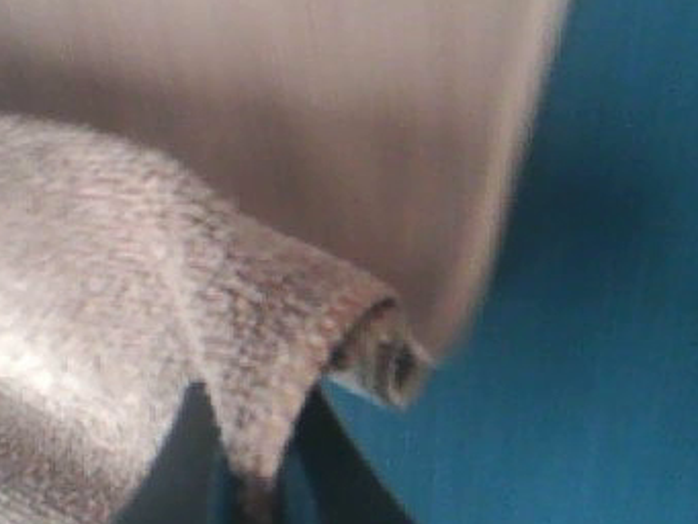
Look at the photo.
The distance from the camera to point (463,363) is 197 millimetres.
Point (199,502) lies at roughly 89 millimetres from the camera.
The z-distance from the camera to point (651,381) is 186 millimetres.
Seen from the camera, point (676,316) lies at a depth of 183 millimetres.
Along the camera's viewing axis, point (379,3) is 184 millimetres out.
